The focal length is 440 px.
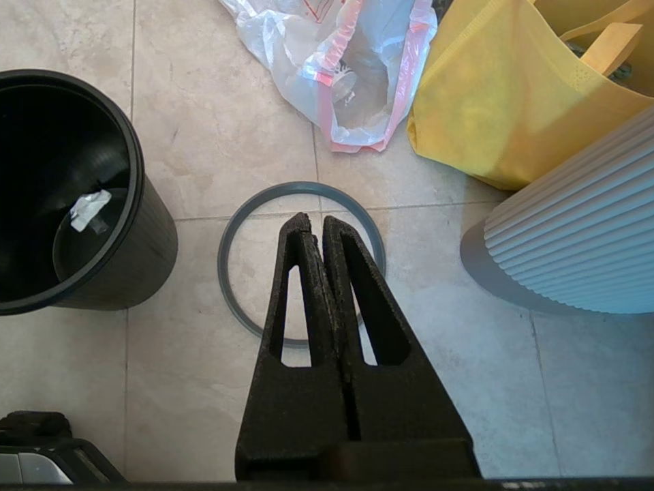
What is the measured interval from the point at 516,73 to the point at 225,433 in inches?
23.52

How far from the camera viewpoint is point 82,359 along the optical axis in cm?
60.6

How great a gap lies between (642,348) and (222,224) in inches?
27.13

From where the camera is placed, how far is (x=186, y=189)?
675 millimetres

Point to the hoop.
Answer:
(298, 188)

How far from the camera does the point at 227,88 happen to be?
71.5 centimetres

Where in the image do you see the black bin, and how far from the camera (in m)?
[141,259], 0.486 m

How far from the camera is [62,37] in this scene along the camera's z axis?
0.704m

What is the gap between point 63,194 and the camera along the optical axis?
24.82 inches

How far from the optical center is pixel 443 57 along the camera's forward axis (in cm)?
61.8

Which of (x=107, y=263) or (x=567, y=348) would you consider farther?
(x=567, y=348)

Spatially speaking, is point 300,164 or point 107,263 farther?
point 300,164

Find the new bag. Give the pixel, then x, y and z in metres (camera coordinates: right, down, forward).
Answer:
(285,41), at (-0.064, -0.308, 0.659)

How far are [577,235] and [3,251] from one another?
2.226ft

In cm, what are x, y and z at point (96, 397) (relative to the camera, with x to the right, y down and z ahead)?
(-33.2, 21.9, 59.8)

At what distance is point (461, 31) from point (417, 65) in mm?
76

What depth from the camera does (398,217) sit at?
706 millimetres

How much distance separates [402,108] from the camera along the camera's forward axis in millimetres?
675

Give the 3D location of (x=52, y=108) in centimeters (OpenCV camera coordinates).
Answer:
(-31.5, -15.8, 47.3)
